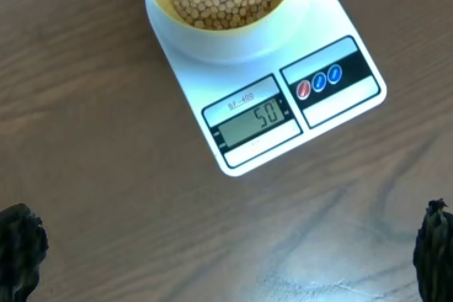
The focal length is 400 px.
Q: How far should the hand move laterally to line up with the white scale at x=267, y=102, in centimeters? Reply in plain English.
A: I need to move sideways to line up with the white scale at x=267, y=102, and the move is 2.9 cm to the right.
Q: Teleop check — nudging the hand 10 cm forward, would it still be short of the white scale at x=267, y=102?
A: Yes.
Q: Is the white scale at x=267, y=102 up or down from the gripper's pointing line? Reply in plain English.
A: In the tool frame, the vertical direction toward the white scale at x=267, y=102 is down.
